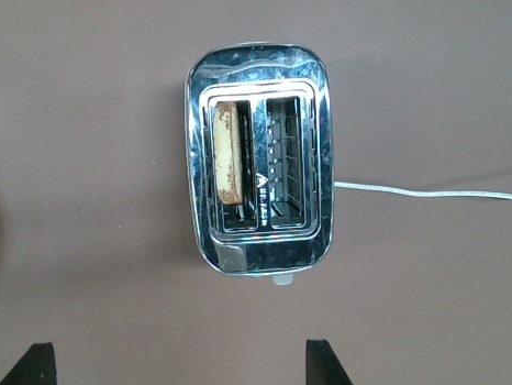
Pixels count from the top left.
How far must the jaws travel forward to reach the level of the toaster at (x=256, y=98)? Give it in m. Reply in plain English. Counting only the direction the gripper points, the toaster at (x=256, y=98) is ahead of the jaw tips by 0.294 metres.
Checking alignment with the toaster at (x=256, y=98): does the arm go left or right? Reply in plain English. Relative to the end effector, the toaster at (x=256, y=98) falls on the right.
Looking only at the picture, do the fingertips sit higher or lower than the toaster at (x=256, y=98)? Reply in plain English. In the picture, the fingertips appear lower than the toaster at (x=256, y=98).
